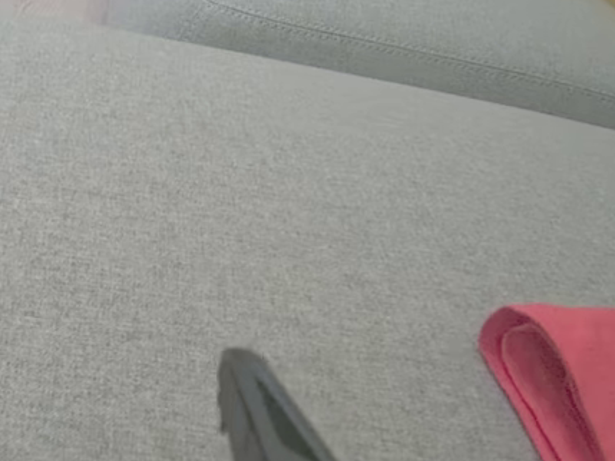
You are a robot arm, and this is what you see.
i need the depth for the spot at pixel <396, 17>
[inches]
Depth: 27.3 in.

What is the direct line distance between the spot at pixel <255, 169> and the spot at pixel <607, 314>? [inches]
Approximately 5.2 in.

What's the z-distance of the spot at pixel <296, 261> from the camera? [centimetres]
Estimated at 26.1 cm.

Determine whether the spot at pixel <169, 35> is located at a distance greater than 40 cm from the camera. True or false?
True.

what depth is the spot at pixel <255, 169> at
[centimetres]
The depth is 30.4 cm.

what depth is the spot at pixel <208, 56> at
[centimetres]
Around 40.7 cm.

